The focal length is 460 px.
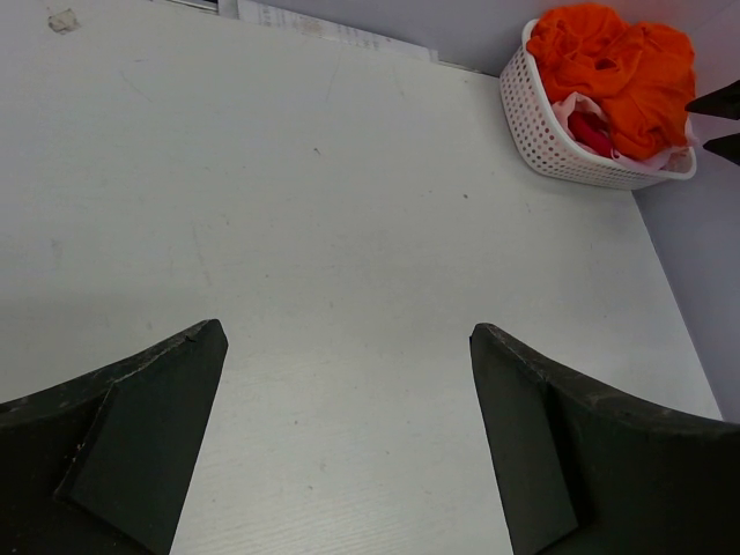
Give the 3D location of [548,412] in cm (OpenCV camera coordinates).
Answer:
(3.6, 2.5, 8.8)

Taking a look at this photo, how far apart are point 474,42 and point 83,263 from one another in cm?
61.6

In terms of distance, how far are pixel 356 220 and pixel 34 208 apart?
295 millimetres

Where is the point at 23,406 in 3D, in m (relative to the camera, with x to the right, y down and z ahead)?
(-0.059, 0.022, 0.079)

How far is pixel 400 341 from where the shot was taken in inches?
18.75

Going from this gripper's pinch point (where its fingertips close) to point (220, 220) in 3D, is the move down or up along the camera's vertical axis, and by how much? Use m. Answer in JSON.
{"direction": "up", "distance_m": 0.075}

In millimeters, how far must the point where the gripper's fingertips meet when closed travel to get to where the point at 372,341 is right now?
316

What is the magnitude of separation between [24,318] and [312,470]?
0.26 metres

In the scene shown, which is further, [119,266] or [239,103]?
[239,103]

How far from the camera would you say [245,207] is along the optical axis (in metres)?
0.45

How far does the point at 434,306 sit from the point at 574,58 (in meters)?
0.41

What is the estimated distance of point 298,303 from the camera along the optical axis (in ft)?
1.44

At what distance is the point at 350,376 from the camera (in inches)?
17.26

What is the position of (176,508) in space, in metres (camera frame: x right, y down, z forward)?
(-0.047, 0.058, 0.115)

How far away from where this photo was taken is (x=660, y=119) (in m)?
0.60

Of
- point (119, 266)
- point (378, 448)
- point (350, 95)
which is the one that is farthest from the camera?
point (350, 95)

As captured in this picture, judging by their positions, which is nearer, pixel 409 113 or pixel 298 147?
pixel 298 147

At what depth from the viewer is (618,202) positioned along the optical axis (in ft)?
2.47

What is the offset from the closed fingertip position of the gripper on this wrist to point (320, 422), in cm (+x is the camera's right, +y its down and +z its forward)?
(-3.1, 11.1, 26.1)

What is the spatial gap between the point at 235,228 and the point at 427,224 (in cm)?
23.0

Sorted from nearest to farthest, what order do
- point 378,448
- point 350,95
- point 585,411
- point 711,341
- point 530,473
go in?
point 585,411 < point 530,473 < point 378,448 < point 350,95 < point 711,341

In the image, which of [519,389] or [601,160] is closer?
[519,389]

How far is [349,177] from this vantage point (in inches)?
20.39

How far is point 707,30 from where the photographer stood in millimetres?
731

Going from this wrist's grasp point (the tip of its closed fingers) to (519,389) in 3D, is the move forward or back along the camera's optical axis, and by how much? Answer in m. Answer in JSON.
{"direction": "back", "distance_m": 0.046}

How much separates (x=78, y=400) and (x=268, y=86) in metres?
0.49

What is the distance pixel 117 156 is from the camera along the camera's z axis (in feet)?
1.34
